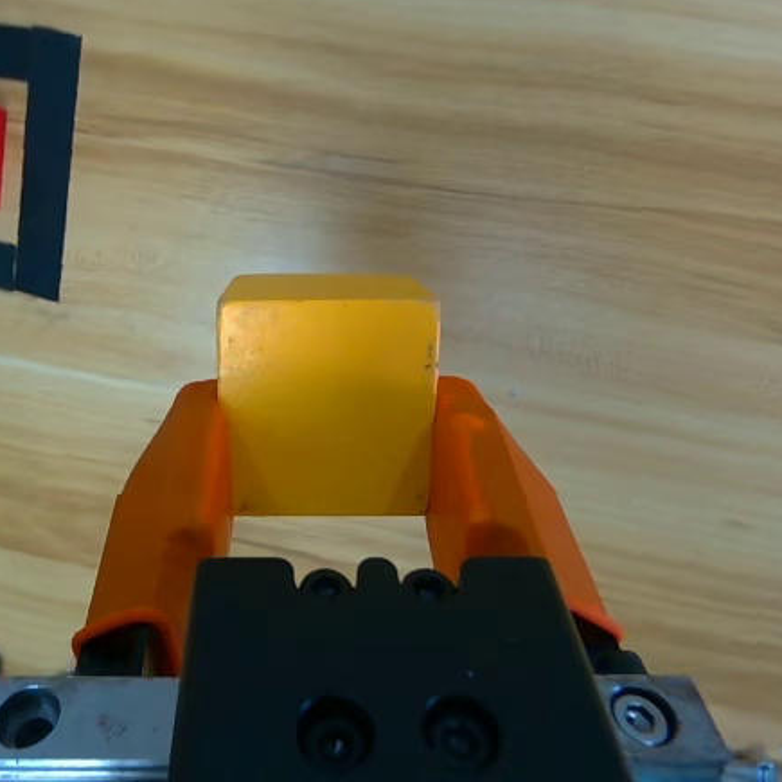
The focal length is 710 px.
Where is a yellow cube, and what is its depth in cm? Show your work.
Location: (326, 378)
Opposite edges: (220, 395), (435, 395)
Apparent size = 435 - 220 = 215 px
Real size ≈ 4.0 cm
Depth = focal length · real size / apparent size = 710 · 4.0 / 215 = 13.2 cm
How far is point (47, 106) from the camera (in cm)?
26.9
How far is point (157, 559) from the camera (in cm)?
9.6
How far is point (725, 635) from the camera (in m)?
0.287
